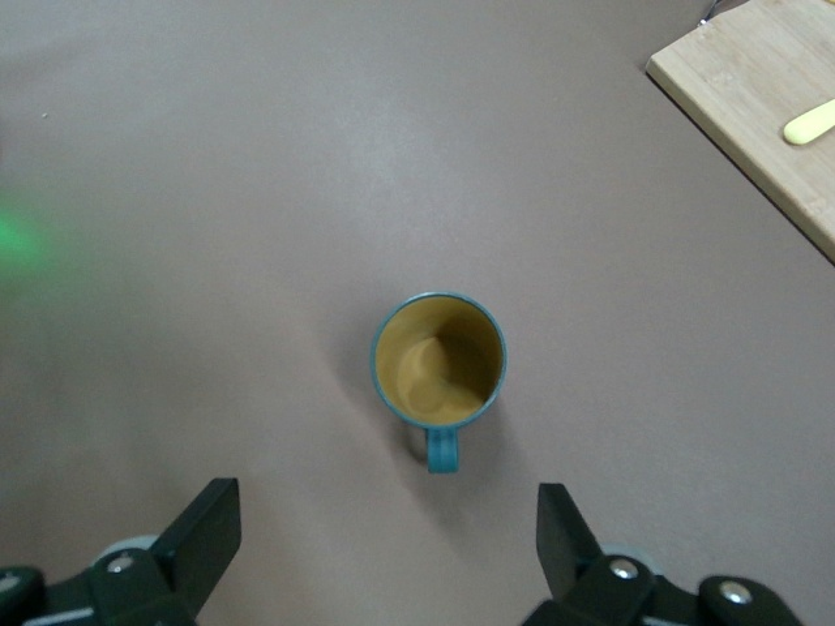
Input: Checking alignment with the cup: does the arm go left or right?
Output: right
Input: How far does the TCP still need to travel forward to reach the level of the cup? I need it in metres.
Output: approximately 0.238 m
